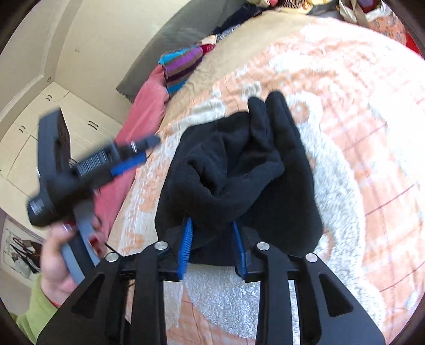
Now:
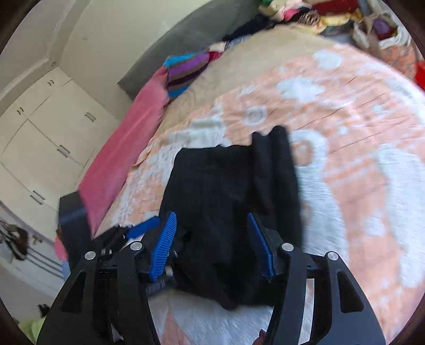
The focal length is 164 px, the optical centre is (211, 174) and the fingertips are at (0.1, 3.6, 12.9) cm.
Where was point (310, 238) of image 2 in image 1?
[319, 185]
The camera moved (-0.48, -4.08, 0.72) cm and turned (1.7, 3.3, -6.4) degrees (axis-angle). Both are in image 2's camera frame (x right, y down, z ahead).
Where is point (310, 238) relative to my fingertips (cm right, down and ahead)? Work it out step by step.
Match in image 1: (319, 185)
Lens distortion: too large to triangulate
Depth ~ 14.1 cm
Right of the camera ~ 10.7 cm
Down from the camera ~ 6.9 cm
Offset = (right, down, depth) - fingertips = (10.7, 6.9, 14.1) - (0.1, 3.6, 12.9) = (10.6, 3.3, 1.2) cm
Is that point where the fingertips would close? no
